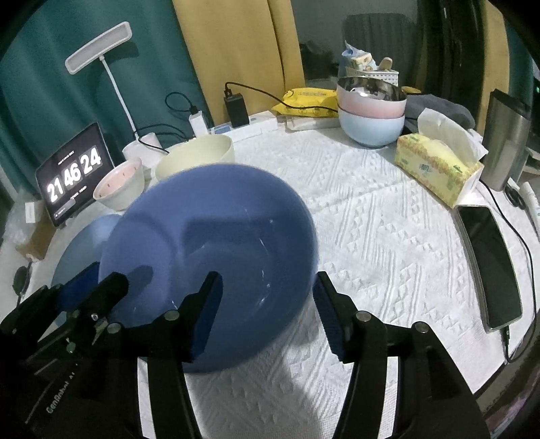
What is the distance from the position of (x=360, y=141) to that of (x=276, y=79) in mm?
241

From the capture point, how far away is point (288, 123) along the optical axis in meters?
0.40

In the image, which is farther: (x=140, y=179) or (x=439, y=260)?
(x=140, y=179)

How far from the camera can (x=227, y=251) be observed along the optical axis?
0.20m

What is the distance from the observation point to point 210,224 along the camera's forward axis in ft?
0.65

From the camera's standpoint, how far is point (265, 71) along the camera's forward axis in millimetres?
364

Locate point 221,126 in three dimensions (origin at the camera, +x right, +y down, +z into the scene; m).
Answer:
(-0.103, -0.212, 0.428)

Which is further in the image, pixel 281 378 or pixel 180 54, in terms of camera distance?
pixel 180 54

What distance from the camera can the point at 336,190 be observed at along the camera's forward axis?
25.8cm

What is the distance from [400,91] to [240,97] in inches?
11.67

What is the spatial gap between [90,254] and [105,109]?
351 mm

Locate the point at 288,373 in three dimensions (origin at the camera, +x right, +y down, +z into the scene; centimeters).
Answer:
(1.7, 12.2, 13.4)

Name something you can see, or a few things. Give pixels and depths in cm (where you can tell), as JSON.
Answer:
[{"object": "tissue box", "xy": [434, 169], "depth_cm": 19.4}, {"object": "phone", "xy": [490, 263]}, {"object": "white tablecloth", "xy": [388, 237], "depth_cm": 19.5}]

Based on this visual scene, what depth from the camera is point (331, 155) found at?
313 millimetres

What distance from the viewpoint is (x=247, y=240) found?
0.19 m

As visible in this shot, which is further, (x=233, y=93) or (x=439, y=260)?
(x=233, y=93)

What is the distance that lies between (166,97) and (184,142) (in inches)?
4.91

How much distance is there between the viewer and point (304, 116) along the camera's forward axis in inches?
15.37
